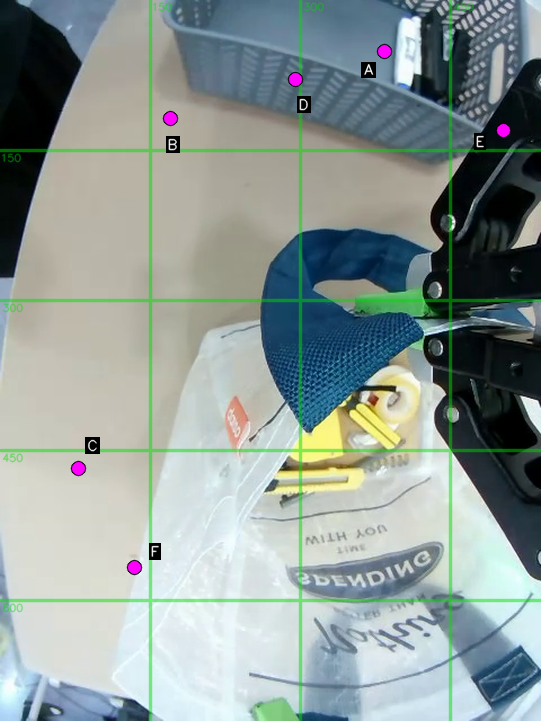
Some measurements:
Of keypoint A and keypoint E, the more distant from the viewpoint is keypoint A.
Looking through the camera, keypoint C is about 425 mm away.
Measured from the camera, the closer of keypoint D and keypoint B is keypoint D.
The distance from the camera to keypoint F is 467 mm.
